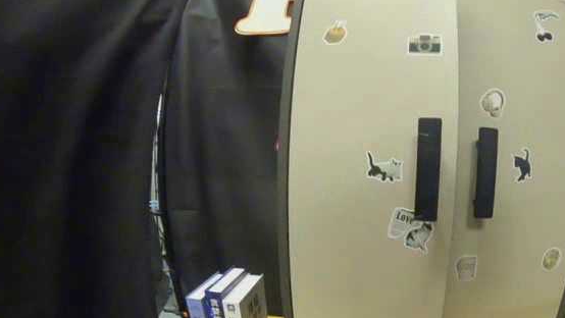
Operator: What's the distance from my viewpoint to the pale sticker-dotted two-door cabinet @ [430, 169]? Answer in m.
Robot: The camera is 0.425 m from the pale sticker-dotted two-door cabinet @ [430, 169].
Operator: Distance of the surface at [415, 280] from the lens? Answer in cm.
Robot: The depth is 42.6 cm.
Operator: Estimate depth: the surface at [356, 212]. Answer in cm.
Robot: Depth: 47.4 cm.
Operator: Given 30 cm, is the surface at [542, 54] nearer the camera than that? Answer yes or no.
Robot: no
